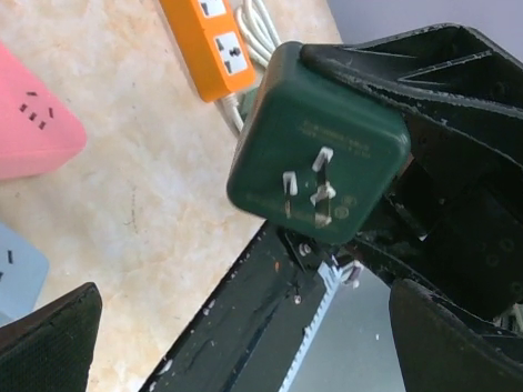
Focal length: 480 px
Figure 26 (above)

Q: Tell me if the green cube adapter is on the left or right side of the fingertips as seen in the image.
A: right
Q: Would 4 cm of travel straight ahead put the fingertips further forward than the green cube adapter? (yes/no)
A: no
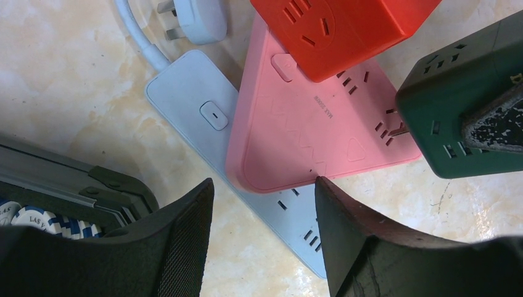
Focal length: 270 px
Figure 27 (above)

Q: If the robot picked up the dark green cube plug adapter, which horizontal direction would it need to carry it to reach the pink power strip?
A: left
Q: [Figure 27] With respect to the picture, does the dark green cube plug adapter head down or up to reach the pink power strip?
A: down
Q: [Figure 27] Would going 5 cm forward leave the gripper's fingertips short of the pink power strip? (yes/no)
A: no
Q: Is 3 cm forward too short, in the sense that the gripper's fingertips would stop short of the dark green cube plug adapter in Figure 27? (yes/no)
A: no
